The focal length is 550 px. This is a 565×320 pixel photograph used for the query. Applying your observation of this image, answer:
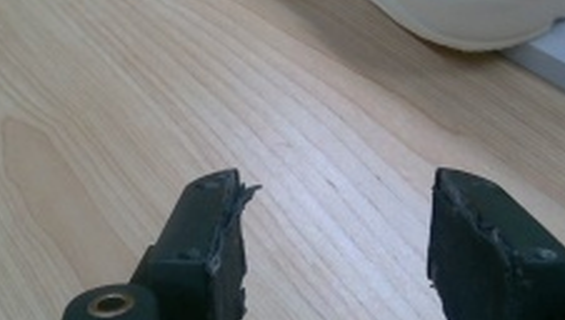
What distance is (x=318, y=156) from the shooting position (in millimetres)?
206

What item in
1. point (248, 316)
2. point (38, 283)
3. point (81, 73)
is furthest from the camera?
point (81, 73)

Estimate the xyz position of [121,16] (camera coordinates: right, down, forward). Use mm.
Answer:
(-79, -70, 271)

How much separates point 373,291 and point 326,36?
11.7 cm

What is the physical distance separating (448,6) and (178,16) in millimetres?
133

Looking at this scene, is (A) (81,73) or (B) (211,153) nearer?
(B) (211,153)

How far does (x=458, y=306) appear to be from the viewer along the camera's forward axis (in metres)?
0.089

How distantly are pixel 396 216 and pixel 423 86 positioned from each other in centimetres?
5.8

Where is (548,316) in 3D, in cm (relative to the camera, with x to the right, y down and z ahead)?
(3.6, 2.1, 7.1)

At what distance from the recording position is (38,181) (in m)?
0.224

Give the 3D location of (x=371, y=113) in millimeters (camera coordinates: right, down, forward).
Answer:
(35, -18, 212)

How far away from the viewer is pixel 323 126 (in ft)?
0.699

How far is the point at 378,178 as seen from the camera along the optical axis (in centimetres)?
19.6

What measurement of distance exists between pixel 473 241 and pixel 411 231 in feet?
0.334

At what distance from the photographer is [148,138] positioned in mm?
225

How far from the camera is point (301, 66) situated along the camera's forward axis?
0.763ft

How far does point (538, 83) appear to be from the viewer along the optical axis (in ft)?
0.676

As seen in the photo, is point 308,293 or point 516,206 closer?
point 516,206

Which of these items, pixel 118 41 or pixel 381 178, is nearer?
pixel 381 178

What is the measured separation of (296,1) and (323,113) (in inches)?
2.66

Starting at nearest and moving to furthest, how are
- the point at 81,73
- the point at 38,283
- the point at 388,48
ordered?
the point at 38,283 < the point at 388,48 < the point at 81,73

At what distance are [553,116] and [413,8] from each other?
0.214 ft

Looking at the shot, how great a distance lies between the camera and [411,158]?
19.8cm
